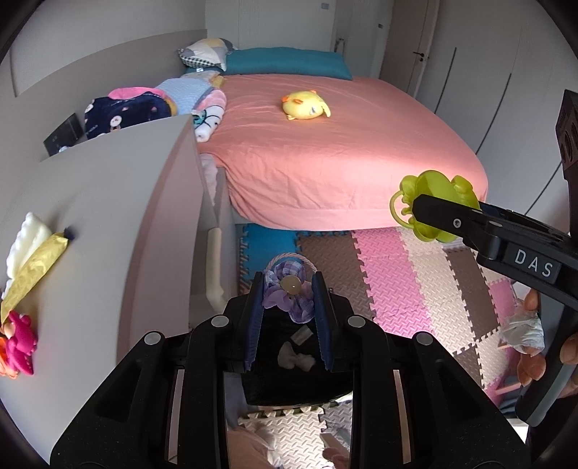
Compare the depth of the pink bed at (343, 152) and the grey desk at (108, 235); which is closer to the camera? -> The grey desk
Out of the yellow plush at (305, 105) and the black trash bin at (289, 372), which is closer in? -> The black trash bin
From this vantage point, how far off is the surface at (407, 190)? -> About 13.9 centimeters
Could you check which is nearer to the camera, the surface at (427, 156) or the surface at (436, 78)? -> The surface at (427, 156)
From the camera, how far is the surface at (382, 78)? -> About 253.1 centimeters
